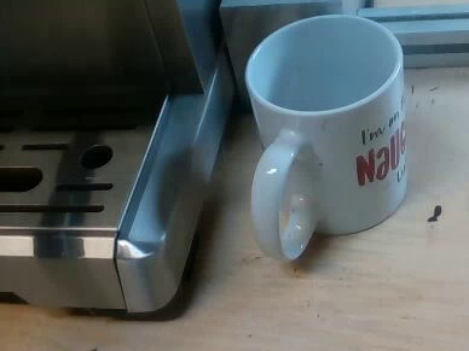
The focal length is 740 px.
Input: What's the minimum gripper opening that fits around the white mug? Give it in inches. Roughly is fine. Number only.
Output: 3
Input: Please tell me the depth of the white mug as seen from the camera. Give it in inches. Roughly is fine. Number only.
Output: 14
